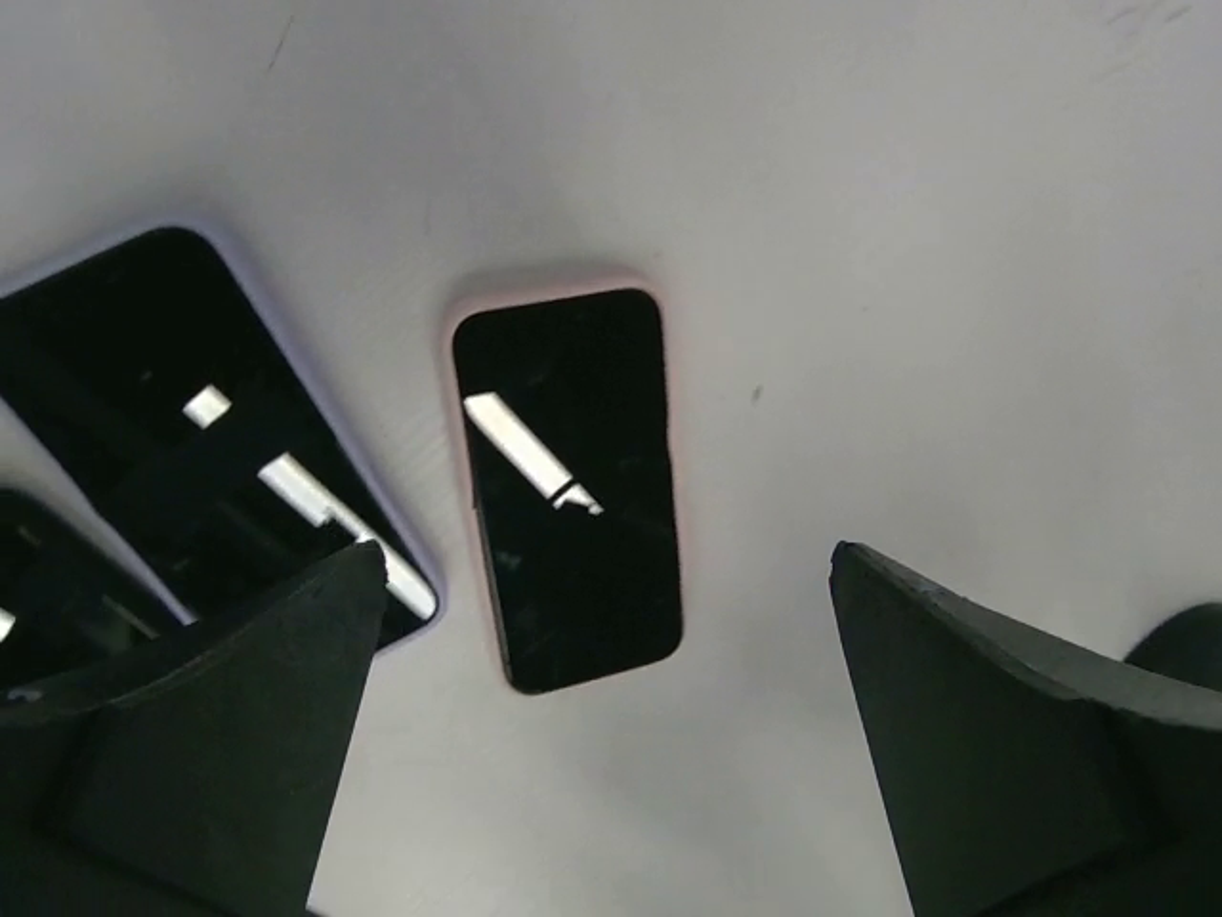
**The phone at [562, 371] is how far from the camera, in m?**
It's 0.244 metres away.

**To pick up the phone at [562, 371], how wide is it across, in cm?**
About 7.1 centimetres, judging by the image.

